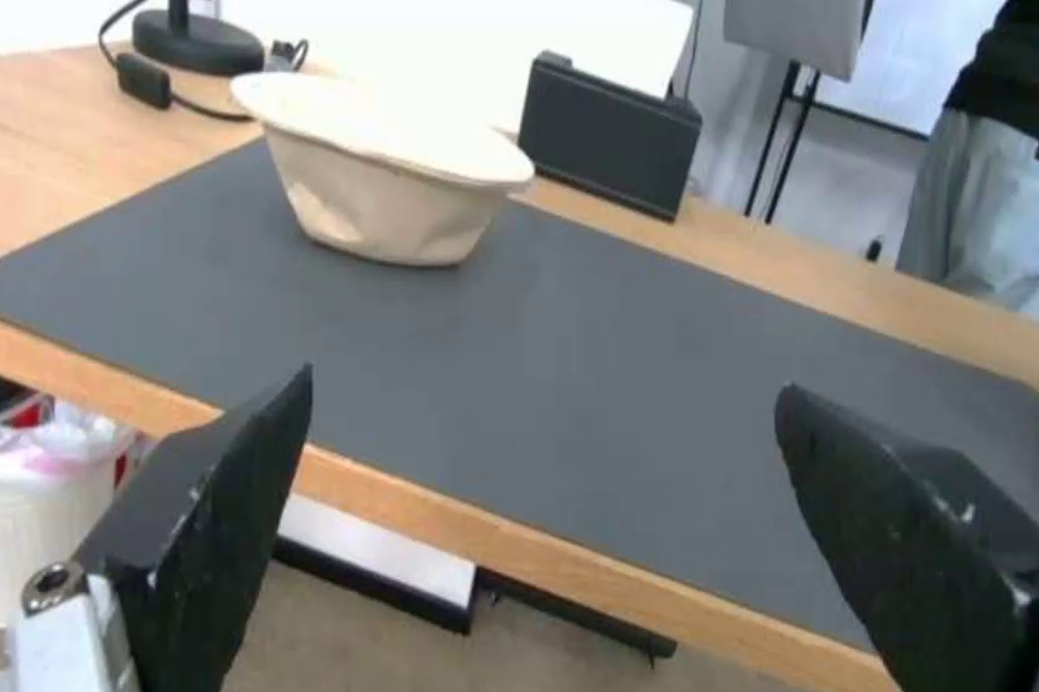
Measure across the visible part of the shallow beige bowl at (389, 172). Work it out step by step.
Actual span ≈ 17.7 cm
Opposite edges: (272, 162), (529, 184)
Apparent span = √((529 − 272)² + (184 − 162)²) = 258 px
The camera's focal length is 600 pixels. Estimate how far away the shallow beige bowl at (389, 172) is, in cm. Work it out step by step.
Depth = focal length × actual span / apparent span = 600 × 17.7 / 258 = 41.2 cm
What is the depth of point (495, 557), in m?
0.303
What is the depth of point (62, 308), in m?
0.318
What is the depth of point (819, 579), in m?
0.316
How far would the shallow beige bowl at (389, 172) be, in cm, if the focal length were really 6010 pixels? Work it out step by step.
Depth = focal length × actual span / apparent span = 6010 × 17.7 / 258 = 412.3 cm
